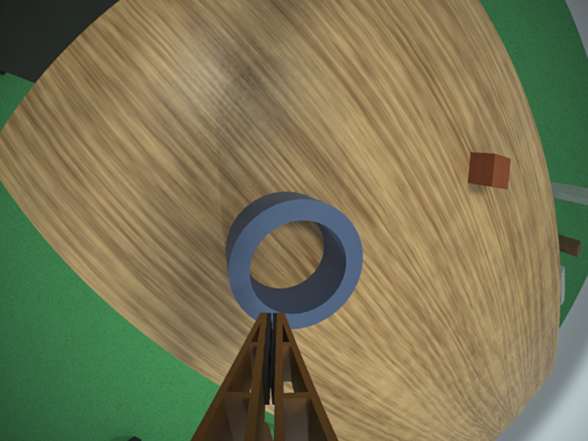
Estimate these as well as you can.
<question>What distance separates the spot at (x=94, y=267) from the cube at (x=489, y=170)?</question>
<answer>About 42.0 centimeters, straight-line.</answer>
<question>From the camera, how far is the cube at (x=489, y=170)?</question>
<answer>Roughly 26.7 centimeters from the viewpoint.</answer>
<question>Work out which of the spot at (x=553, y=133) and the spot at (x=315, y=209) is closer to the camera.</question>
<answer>That would be the spot at (x=315, y=209).</answer>
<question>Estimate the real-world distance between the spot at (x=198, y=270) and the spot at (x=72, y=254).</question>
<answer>It's about 12.3 centimeters.</answer>
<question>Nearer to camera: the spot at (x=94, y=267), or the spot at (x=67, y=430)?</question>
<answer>The spot at (x=94, y=267).</answer>
